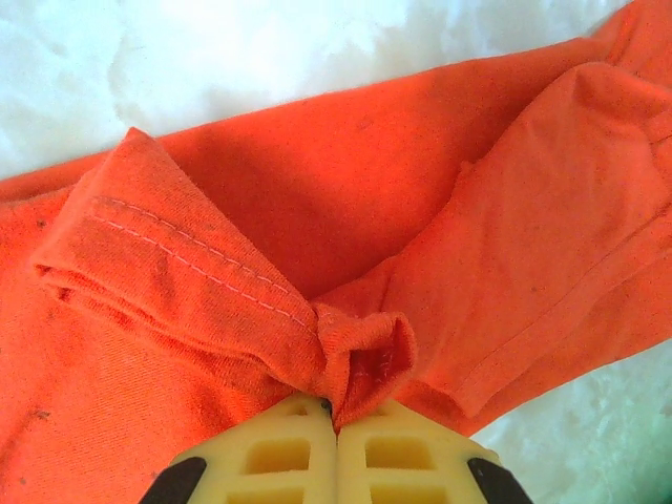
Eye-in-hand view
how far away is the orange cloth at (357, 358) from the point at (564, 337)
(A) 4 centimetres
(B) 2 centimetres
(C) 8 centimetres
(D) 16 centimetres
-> (D) 16 centimetres
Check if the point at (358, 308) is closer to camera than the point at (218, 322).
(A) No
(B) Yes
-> (A) No
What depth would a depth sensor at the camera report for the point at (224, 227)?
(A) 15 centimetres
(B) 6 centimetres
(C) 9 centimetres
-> (C) 9 centimetres
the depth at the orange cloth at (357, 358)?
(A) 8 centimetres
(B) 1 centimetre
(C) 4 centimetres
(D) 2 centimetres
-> (A) 8 centimetres
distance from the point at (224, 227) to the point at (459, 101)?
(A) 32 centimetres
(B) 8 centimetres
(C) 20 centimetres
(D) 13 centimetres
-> (D) 13 centimetres
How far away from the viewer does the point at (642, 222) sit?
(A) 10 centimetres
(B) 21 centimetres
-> (B) 21 centimetres
